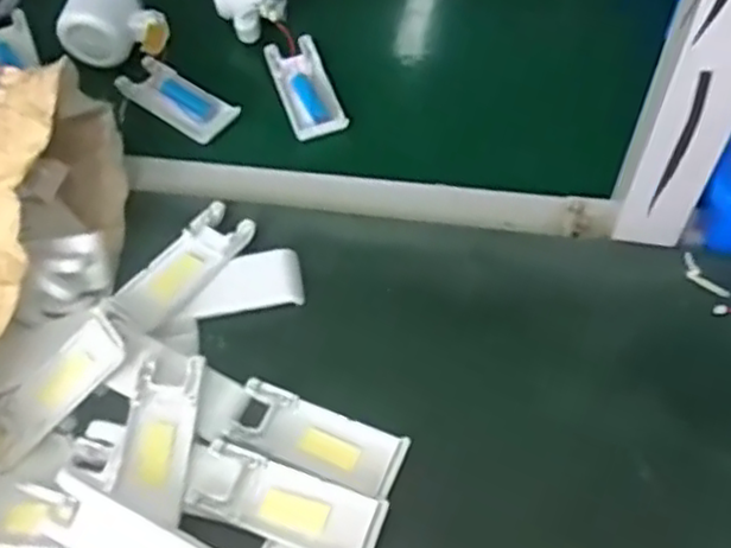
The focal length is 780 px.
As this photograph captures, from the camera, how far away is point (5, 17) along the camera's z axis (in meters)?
0.712

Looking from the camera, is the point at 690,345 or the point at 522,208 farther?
the point at 522,208

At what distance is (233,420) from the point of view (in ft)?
1.521

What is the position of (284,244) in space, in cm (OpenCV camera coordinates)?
(-5.5, -2.0, 52.6)

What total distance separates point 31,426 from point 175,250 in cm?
14.3

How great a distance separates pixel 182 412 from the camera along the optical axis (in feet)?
1.488

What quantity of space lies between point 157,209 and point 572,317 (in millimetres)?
289

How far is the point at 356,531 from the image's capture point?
0.415 meters

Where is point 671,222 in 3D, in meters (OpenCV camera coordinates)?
(0.188, -0.032, 0.482)

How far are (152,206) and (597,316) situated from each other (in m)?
0.309

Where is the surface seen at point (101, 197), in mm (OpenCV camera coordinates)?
(-188, -54, 551)

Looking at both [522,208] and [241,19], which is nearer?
[522,208]

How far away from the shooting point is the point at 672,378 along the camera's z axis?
478mm

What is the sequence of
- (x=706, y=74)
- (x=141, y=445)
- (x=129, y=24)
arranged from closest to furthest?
(x=706, y=74), (x=141, y=445), (x=129, y=24)

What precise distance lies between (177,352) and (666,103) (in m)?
0.319

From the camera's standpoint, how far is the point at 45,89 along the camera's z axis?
0.469 metres

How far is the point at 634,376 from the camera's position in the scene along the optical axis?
48.4cm

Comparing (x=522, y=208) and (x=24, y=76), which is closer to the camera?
(x=24, y=76)

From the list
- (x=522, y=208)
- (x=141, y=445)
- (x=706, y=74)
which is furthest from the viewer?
(x=522, y=208)

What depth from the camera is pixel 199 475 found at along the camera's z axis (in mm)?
435

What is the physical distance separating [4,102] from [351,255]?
235 mm

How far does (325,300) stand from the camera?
0.516m

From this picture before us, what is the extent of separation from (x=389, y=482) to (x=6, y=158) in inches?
11.76
